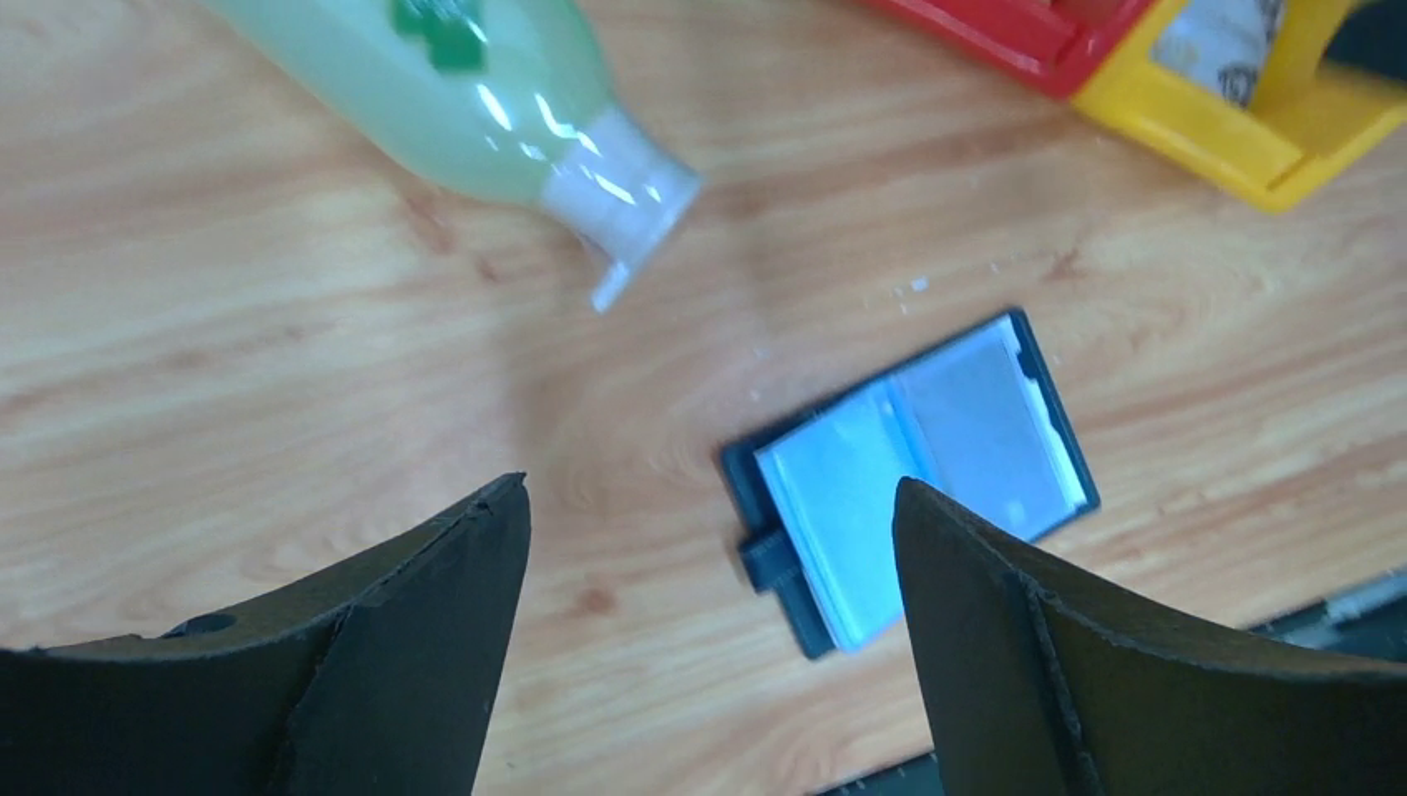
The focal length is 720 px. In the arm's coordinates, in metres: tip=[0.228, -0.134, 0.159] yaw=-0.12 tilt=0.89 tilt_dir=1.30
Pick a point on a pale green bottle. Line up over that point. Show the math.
Pale green bottle: pixel (467, 82)
Where the gripper would land: (642, 442)
Error right in the image ≈ -0.062 m
Error up in the image ≈ 0.117 m
Image right, in the arm's axes = (cos(yaw), sin(yaw)) = (cos(-0.12), sin(-0.12)) = (0.993, -0.120)
Image up, in the arm's axes = (-sin(yaw), cos(yaw)) = (0.120, 0.993)
Move = error right × image right + error up × image up = -0.062 × (0.993, -0.120) + 0.117 × (0.120, 0.993) = (-0.048, 0.124) m
Target = tip + move = (0.228, -0.134) + (-0.048, 0.124) = (0.180, -0.010) m
Length of the move = √((-0.048)² + 0.124²) = 0.133 m
Lined up before moving (within 0.02 m)? 0.133 ≥ 0.02, so no
